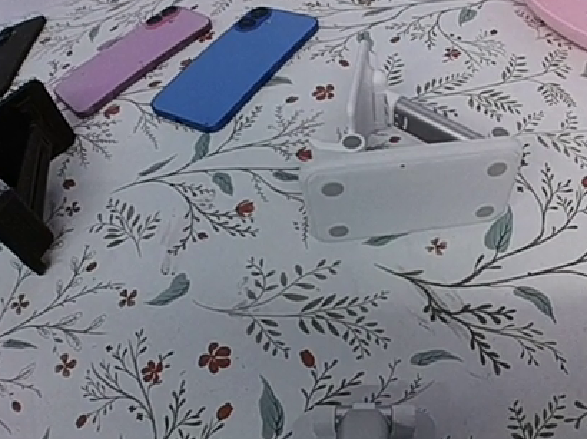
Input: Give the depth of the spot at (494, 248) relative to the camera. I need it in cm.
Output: 25.2
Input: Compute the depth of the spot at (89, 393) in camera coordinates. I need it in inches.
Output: 9.5
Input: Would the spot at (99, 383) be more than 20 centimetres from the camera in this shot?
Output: Yep
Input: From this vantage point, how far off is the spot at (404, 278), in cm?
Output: 25.1
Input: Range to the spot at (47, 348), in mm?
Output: 261
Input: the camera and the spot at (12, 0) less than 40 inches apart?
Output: Yep
